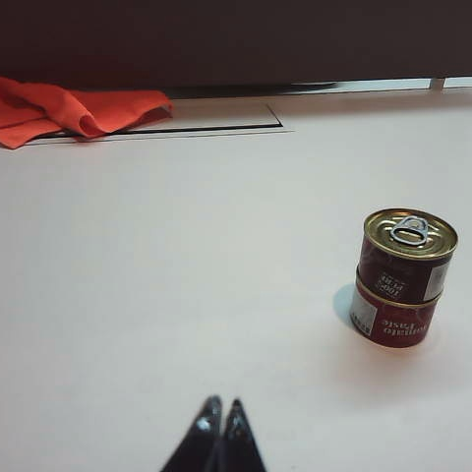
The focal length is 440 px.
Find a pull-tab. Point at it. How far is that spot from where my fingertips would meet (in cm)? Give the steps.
Where the fingertips would meet: pixel (224, 416), depth ≈ 9.5 cm
Pull-tab: pixel (413, 225), depth ≈ 28.0 cm
Forward = object depth − fingertip depth = 28.0 − 9.5 = 18.5 cm
Right of the fingertips ≈ 10.0 cm
Down from the fingertips ≈ -4.5 cm
Straight-line distance = √(forward² + right² + down²) = √(18.5² + 10.0² + (-4.5)²) = 21.5 cm
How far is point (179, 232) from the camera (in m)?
0.39
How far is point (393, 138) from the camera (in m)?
0.60
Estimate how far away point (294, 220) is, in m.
0.42
